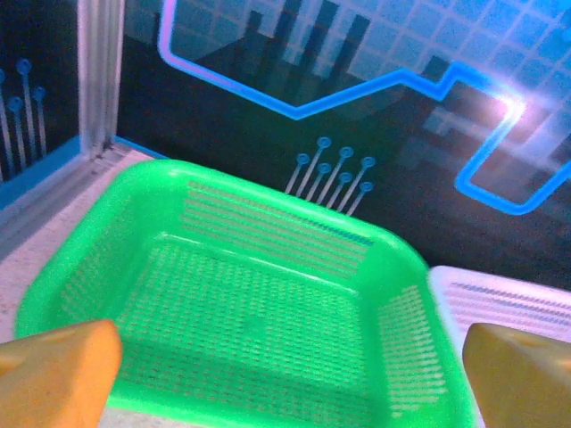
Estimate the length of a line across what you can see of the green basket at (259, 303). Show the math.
Physical size: about 37.1 cm
Edge pixels: (47, 264), (452, 346)
Size in the image = sqrt((452 - 47)^2 + (346 - 264)^2) = 413 px
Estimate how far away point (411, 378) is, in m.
0.356
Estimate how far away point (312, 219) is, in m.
0.439
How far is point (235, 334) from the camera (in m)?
0.373
